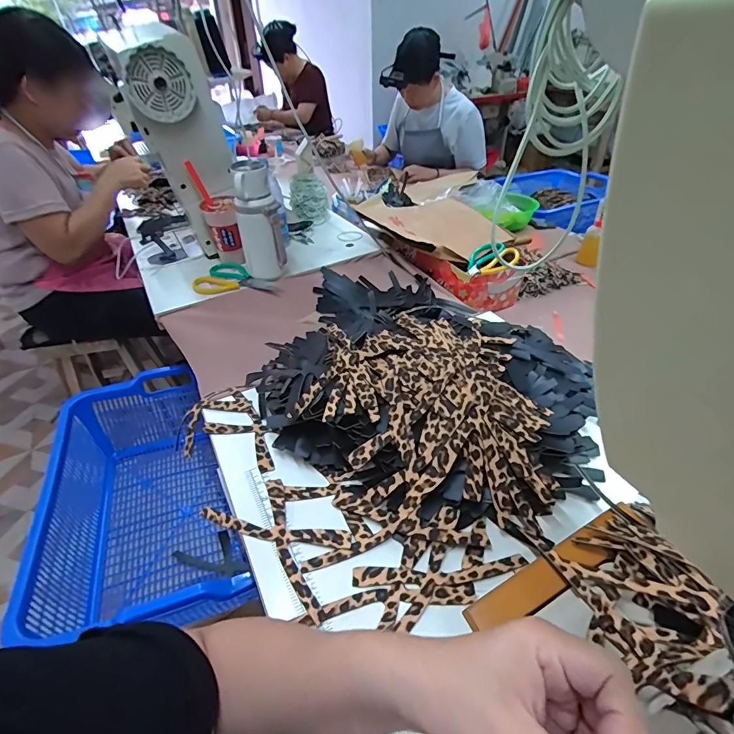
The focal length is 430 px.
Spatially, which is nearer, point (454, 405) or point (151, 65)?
point (454, 405)

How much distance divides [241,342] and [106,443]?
41.0 centimetres

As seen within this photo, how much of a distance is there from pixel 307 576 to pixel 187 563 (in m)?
0.459

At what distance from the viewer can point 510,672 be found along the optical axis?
8.03 inches

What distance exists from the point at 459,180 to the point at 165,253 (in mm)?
1123

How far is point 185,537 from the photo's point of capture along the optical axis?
804 millimetres

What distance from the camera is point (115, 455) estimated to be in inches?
37.16

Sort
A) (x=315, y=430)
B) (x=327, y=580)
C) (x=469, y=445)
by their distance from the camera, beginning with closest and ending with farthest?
1. (x=327, y=580)
2. (x=469, y=445)
3. (x=315, y=430)

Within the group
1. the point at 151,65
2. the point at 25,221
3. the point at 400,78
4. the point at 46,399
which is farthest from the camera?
the point at 46,399

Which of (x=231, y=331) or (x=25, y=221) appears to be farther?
(x=25, y=221)

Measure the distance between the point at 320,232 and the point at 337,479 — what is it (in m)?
0.783

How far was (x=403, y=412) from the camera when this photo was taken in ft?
1.602

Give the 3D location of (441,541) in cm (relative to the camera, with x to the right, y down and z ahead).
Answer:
(7.5, 17.8, 43.4)

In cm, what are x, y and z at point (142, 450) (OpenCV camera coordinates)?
(-50.7, 19.0, 96.4)

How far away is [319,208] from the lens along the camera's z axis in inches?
44.53

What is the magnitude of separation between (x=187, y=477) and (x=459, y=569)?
0.691 m

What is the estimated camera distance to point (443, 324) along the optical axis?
0.612 meters

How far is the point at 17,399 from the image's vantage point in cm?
177.4

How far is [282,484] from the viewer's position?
1.648 ft

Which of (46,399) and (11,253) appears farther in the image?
(46,399)

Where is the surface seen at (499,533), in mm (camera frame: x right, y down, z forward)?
(141, 176, 452)

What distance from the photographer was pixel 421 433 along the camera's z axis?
479 mm

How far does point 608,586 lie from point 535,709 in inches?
8.63
